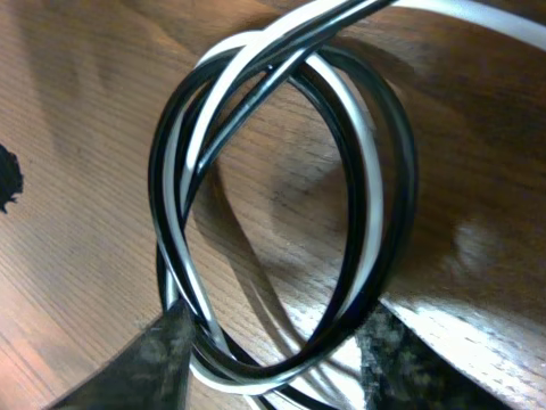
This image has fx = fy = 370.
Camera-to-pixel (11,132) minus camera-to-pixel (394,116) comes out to 3.8in.
